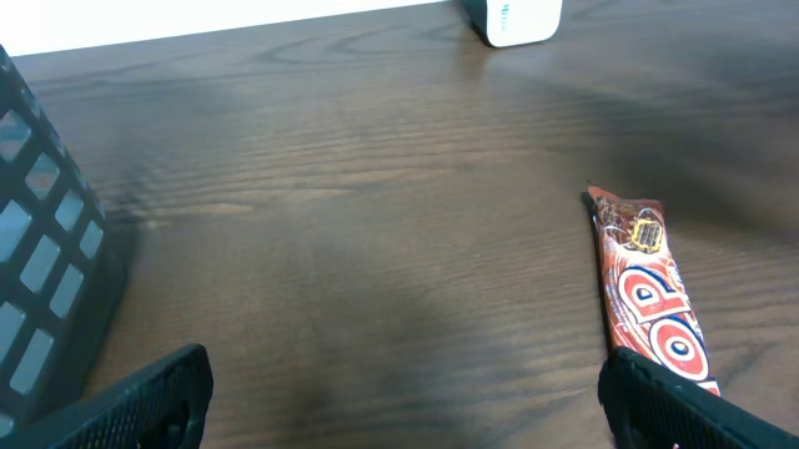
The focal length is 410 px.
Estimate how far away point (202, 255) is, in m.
0.271
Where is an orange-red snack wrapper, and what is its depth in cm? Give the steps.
Position in the image: (653, 323)
Edge pixels: (607, 306), (682, 282)
Span in the image = sqrt((682 - 607)**2 + (306 - 282)**2) = 79 px
Physical span ~ 4.5 cm
Distance from the camera = focal length * physical span / span in the image = 410 * 4.5 / 79 = 23.4 cm
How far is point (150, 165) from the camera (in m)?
0.335
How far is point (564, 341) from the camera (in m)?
0.227
